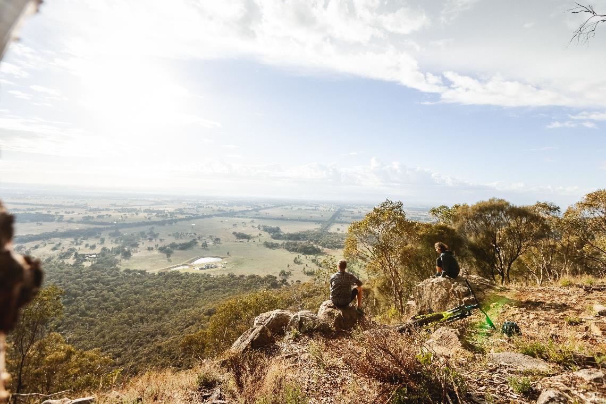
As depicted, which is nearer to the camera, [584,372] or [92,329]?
[584,372]

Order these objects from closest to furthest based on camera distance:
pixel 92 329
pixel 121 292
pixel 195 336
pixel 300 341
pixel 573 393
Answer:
1. pixel 573 393
2. pixel 300 341
3. pixel 195 336
4. pixel 92 329
5. pixel 121 292

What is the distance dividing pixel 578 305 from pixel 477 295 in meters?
2.41

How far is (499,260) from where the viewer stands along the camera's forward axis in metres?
20.1

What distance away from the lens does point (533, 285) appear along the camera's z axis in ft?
33.6

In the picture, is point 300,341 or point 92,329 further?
point 92,329

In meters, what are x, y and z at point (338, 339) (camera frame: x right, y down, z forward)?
(1.08, 4.20, 7.70)

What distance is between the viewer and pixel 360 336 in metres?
6.00

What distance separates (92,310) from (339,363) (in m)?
68.4

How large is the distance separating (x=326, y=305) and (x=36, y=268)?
9.06 metres

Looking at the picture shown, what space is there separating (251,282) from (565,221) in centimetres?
7211

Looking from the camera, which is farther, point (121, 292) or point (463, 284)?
point (121, 292)

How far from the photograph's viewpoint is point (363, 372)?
4918 mm

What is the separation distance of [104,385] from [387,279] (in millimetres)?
21321

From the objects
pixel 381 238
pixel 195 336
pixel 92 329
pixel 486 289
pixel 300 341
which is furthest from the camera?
pixel 92 329

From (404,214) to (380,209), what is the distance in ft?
6.28

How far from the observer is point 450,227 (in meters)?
21.7

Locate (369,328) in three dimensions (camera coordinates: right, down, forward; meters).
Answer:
(1.47, 2.79, 5.57)

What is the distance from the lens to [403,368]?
443 cm

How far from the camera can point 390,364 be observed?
4.57 metres

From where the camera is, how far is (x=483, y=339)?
602cm

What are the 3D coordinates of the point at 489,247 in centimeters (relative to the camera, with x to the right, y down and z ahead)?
(1538, 380, 2080)

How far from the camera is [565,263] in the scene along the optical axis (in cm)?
1636
